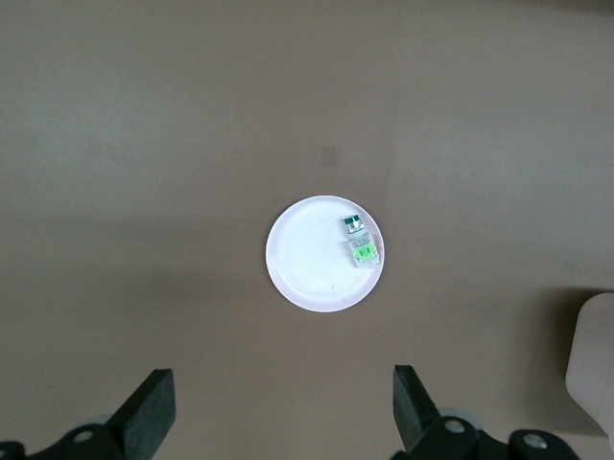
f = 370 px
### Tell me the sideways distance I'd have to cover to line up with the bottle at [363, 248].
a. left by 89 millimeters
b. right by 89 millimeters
b

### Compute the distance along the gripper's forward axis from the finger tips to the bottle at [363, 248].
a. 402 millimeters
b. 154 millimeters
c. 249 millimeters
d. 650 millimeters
a

